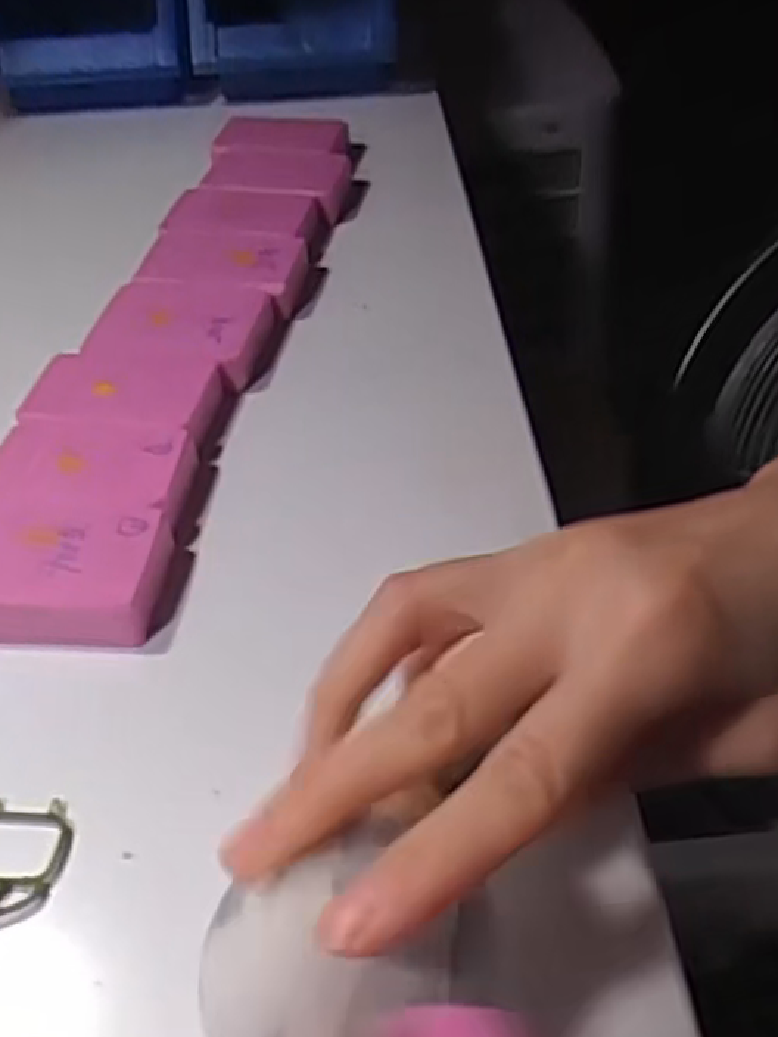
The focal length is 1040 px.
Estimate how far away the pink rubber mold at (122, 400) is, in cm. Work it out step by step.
Edges: (42, 372), (221, 407)
True span ≈ 7.1 cm
Span in the image = √((221 − 42)² + (407 − 372)²) = 182 px
Depth = focal length × true span / span in the image = 1040 × 7.1 / 182 = 40.6 cm
